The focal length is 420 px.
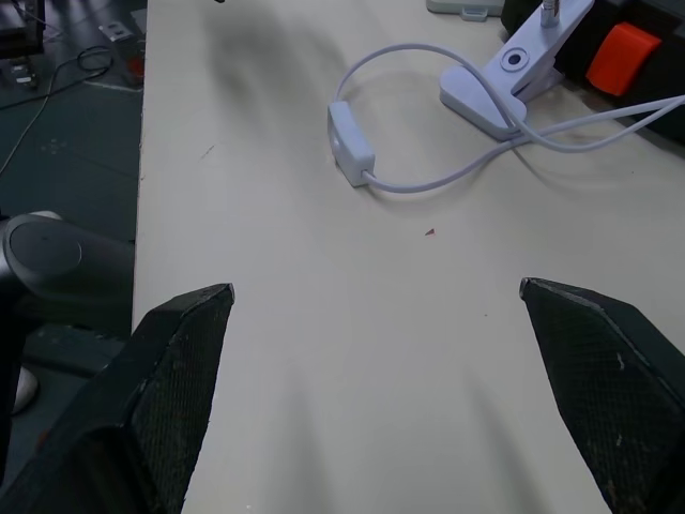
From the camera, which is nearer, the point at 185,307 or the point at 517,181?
the point at 185,307

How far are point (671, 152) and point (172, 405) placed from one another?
1.169 feet

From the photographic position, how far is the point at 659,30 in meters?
0.266

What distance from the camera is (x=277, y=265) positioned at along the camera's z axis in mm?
232

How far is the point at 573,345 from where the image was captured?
0.266ft

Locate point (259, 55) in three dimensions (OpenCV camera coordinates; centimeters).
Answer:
(-6.3, -16.5, 34.4)

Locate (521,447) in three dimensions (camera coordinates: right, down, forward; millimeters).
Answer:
(81, 83, 183)

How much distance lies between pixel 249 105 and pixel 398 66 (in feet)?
0.415

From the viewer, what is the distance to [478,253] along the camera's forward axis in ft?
0.787

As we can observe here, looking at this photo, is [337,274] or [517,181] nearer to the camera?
[337,274]

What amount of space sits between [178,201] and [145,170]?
0.037 metres

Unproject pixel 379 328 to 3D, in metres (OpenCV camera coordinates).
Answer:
(0.021, 0.036, 0.213)

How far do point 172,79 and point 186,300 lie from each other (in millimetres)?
295

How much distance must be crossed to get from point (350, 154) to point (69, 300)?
0.280 meters

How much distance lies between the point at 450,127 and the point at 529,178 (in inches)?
2.61

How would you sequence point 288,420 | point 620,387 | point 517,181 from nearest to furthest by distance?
1. point 620,387
2. point 288,420
3. point 517,181

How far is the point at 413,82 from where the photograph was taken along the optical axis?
1.082 ft

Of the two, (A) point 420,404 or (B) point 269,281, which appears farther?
(B) point 269,281

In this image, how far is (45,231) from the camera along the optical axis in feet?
1.174

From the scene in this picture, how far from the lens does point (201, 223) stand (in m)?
0.247

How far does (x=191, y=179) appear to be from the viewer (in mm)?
265

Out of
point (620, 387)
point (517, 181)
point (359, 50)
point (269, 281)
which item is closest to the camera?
point (620, 387)

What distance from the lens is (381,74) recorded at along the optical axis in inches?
13.18
